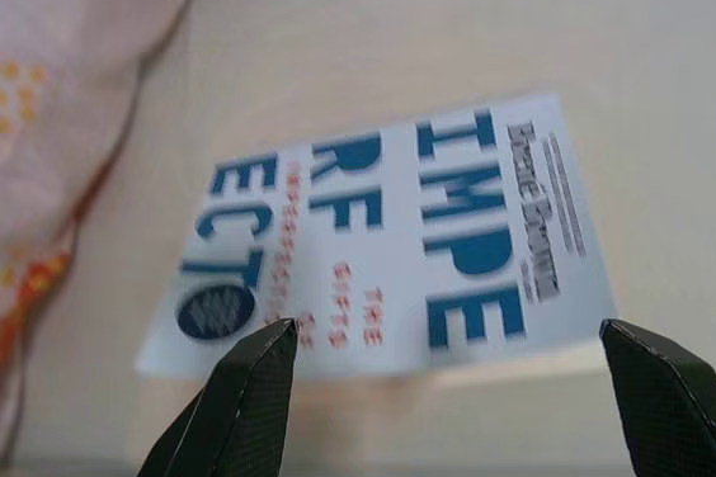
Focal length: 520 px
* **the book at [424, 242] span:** 9 inches
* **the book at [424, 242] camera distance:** 10 inches
